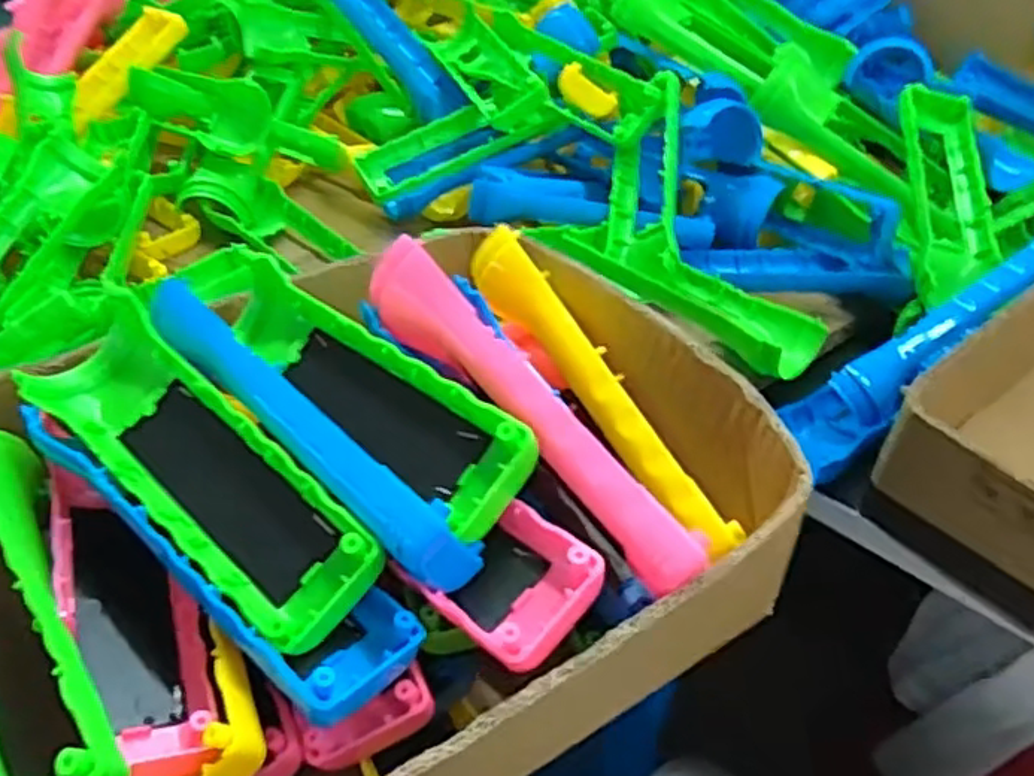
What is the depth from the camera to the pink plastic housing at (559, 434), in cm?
27.8
